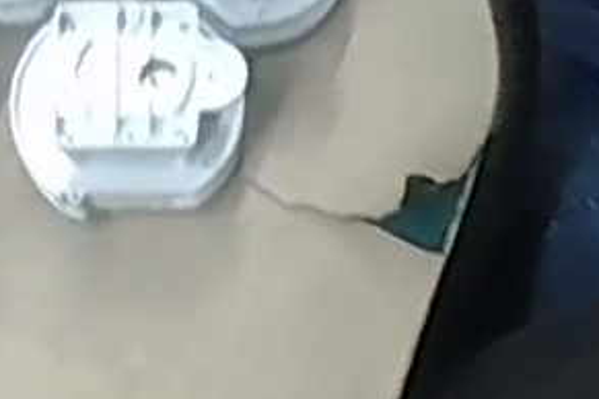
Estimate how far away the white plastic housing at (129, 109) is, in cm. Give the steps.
Edges: (8, 106), (246, 106)
Real size: about 7.4 cm
Apparent size = 246 - 8 = 238 px
Focal length: about 1280 px
Depth = focal length * real size / apparent size = 1280 * 7.4 / 238 = 39.8 cm
